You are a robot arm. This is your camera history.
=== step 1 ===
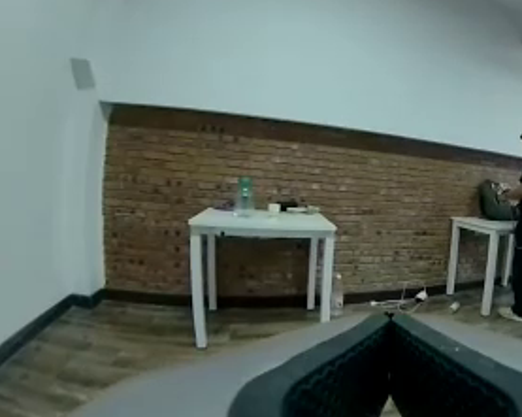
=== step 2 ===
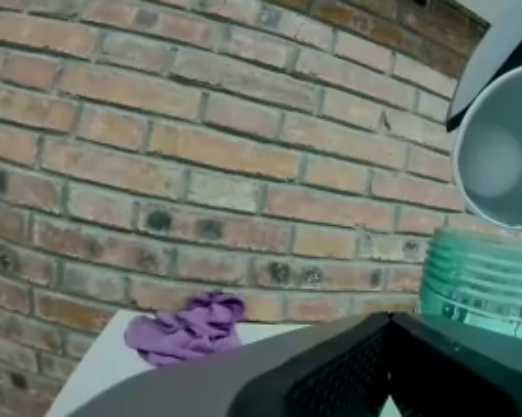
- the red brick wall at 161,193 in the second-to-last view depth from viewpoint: 226 centimetres.
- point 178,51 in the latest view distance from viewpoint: 44 centimetres.
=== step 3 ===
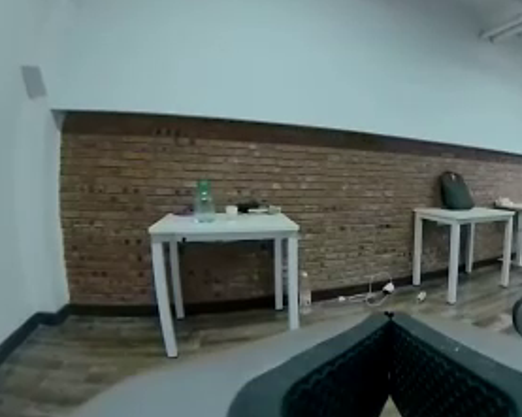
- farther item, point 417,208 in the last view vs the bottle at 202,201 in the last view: Point 417,208 in the last view.
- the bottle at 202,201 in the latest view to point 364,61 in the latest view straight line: 169 centimetres.
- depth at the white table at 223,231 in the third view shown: 168 centimetres.
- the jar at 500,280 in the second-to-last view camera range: 7 centimetres.
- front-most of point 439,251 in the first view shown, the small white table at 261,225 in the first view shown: The small white table at 261,225 in the first view shown.
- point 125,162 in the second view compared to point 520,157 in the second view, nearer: Point 520,157 in the second view.
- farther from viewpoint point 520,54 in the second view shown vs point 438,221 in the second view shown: Point 438,221 in the second view shown.
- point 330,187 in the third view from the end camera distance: 222 centimetres.
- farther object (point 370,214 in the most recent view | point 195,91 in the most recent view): Point 370,214 in the most recent view.
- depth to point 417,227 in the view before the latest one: 49 centimetres.
